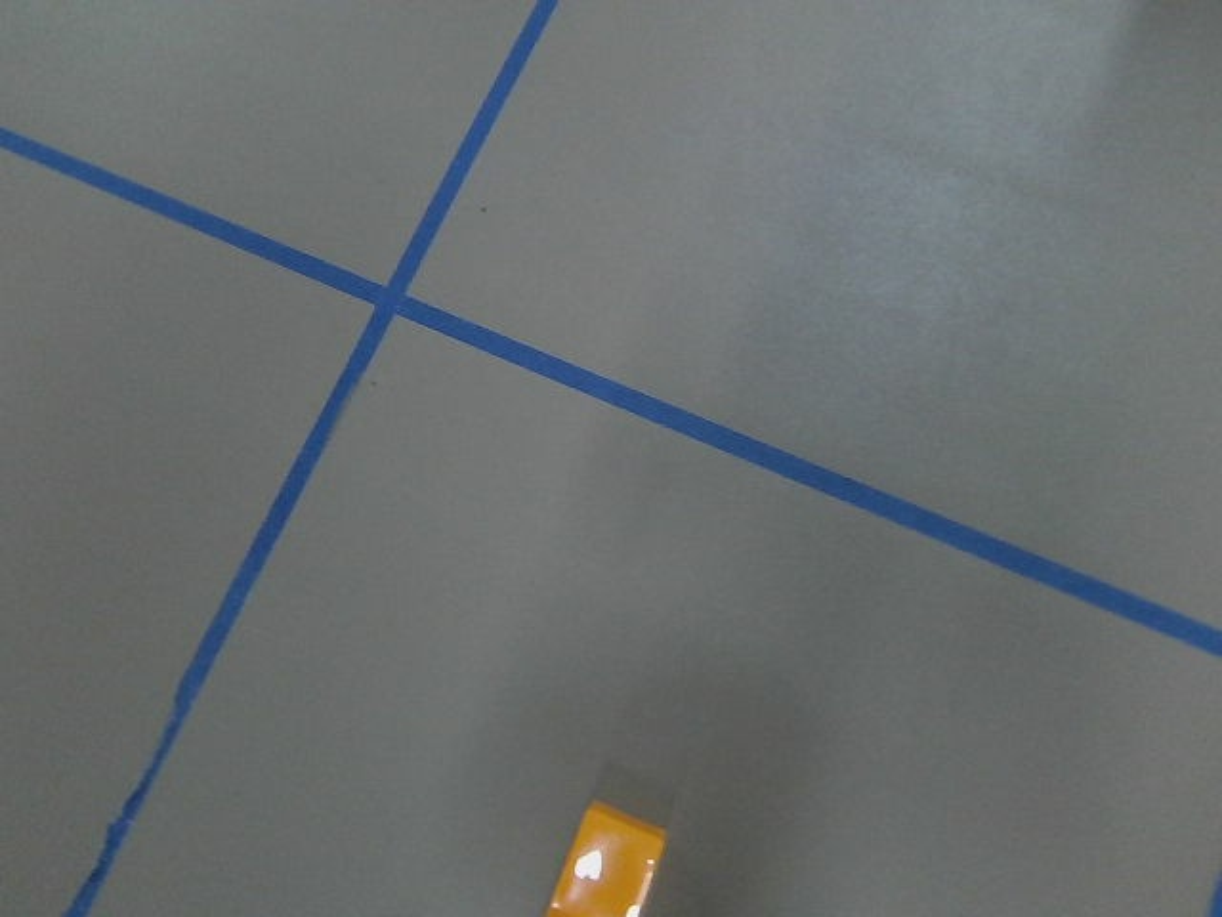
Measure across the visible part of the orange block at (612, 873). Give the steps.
True size ≈ 3.1 cm
Endpoints: (567, 856), (647, 887)
Size in pixels = √((647 − 567)² + (887 − 856)²) = 86 px
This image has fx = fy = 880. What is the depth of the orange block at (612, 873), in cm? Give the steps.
Depth = focal length × true size ÷ size in pixels = 880 × 3.1 ÷ 86 = 31.7 cm
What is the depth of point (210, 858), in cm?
36.6
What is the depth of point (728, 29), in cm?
41.8
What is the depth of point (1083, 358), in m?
0.368
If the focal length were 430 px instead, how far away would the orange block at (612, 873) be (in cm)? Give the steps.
Depth = focal length × true size ÷ size in pixels = 430 × 3.1 ÷ 86 = 15.5 cm
